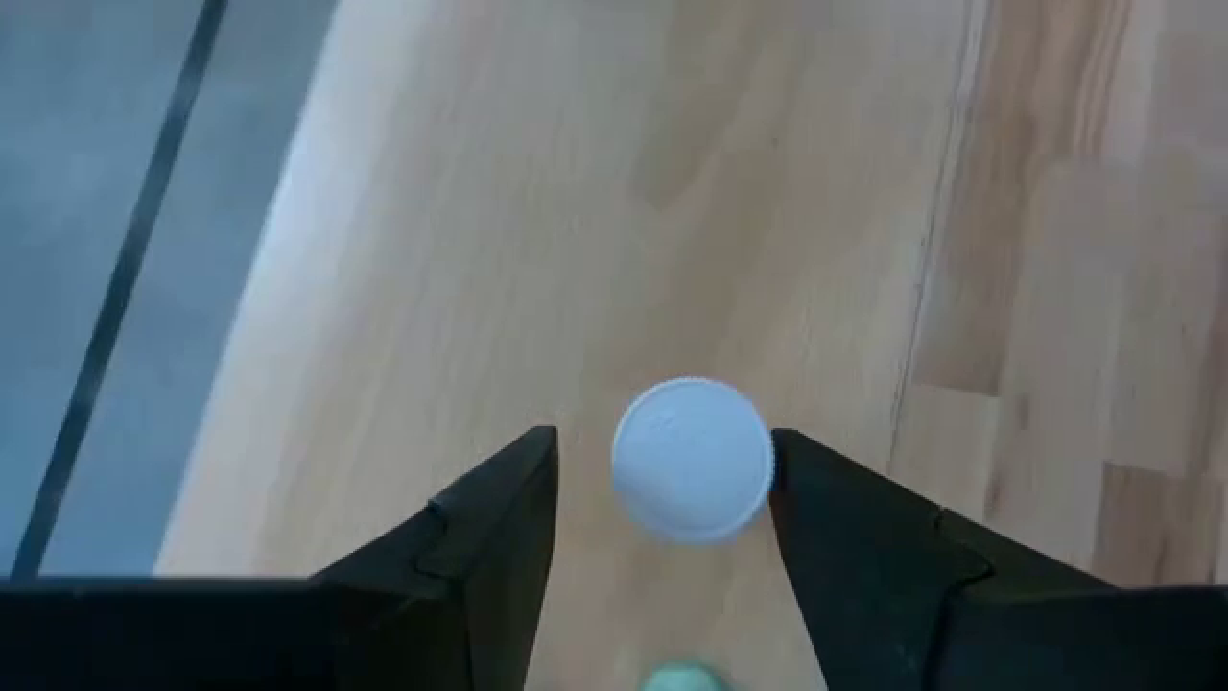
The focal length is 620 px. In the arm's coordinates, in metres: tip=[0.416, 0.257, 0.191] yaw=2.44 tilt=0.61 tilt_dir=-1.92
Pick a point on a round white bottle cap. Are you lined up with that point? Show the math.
Round white bottle cap: at (693, 457)
Where the gripper would land if it went straight down: (675, 458)
Offset right in the image ~ 0.004 m
Offset up in the image ~ 0.000 m
Image right, in the arm's axes = (cos(yaw), sin(yaw)) = (cos(2.44), sin(2.44)) = (-0.764, 0.645)
Image up, in the arm's axes = (-sin(yaw), cos(yaw)) = (-0.645, -0.764)
Move = offset right * image right + offset up * image up = 0.004 * (-0.764, 0.645) + 0.000 * (-0.645, -0.764) = (-0.003, 0.003) m
Goal = tip + move = (0.416, 0.257) + (-0.003, 0.003) = (0.413, 0.260) m
Distance to move = sqrt((-0.003)**2 + 0.003**2) = 0.004 m
Lined up (within 0.02 m)? 0.004 < 0.02, so yes
